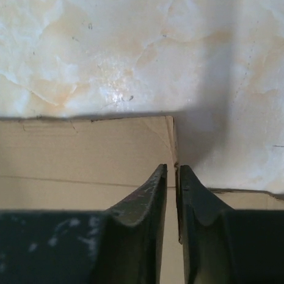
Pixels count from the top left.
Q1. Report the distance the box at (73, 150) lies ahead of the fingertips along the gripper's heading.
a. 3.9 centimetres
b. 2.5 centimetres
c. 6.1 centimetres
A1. a.

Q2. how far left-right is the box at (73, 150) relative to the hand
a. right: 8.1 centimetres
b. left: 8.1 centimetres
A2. b.

